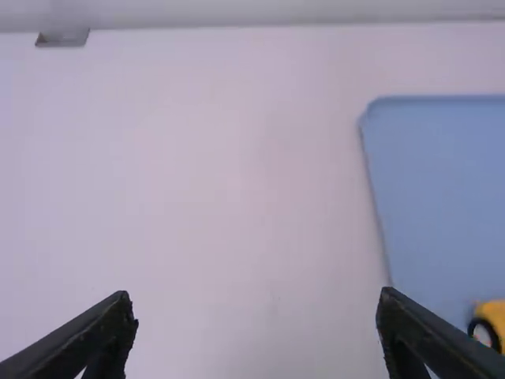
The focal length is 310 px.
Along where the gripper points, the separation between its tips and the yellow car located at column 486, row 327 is 8cm.
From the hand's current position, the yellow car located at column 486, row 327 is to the right.
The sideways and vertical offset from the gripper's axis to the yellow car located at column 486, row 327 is 16cm right and 10cm down.
